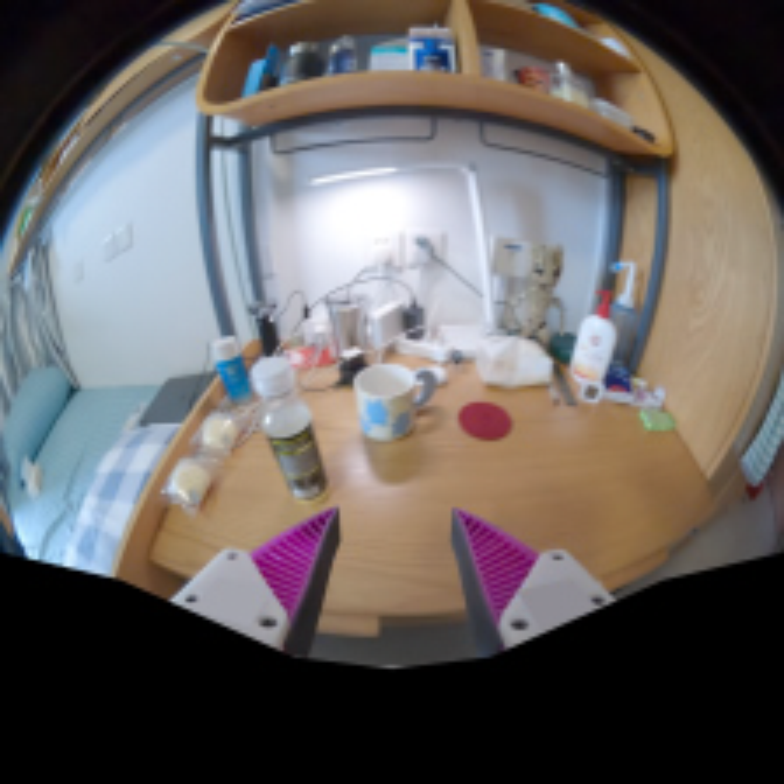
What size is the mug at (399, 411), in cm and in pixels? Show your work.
Actual size ≈ 10.9 cm
Edges: (392, 364), (404, 437)
Size in pixels = √((404 - 392)² + (437 - 364)²) = 74 px
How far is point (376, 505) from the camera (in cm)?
35.6
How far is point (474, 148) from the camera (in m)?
0.48
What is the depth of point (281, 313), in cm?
71.6
